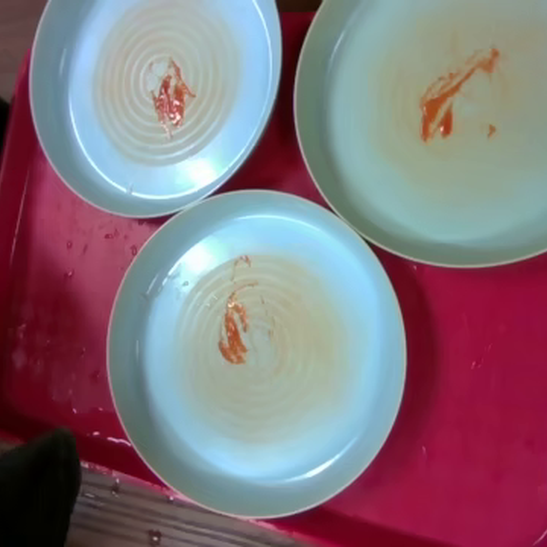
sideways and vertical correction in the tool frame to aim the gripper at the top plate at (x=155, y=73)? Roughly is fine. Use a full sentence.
It's 11 centimetres left and 6 centimetres up in the gripper's frame.

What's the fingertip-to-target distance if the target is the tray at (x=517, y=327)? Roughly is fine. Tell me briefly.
The tray at (x=517, y=327) sits 19 centimetres from the gripper's fingertips.

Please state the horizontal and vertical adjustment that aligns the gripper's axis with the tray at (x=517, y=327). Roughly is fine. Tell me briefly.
Shift 11 centimetres right and 6 centimetres down.

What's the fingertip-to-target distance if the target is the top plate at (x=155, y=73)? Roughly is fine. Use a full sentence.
The top plate at (x=155, y=73) sits 30 centimetres from the gripper's fingertips.

